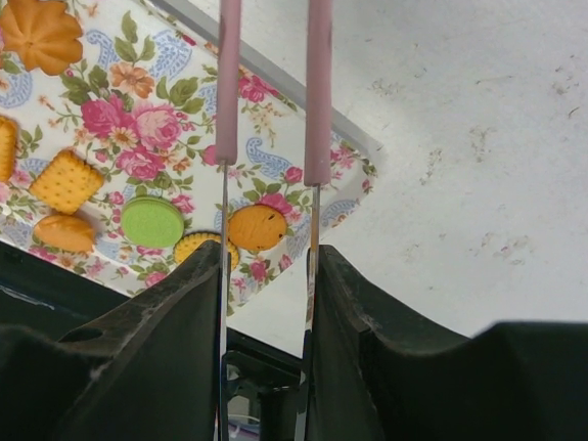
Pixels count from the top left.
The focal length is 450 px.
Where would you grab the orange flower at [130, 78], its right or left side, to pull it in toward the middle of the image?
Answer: Right.
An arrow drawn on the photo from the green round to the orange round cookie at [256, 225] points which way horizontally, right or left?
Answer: Right.
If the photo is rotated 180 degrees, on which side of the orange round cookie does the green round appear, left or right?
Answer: Right.
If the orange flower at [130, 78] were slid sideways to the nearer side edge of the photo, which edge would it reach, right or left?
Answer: Left.
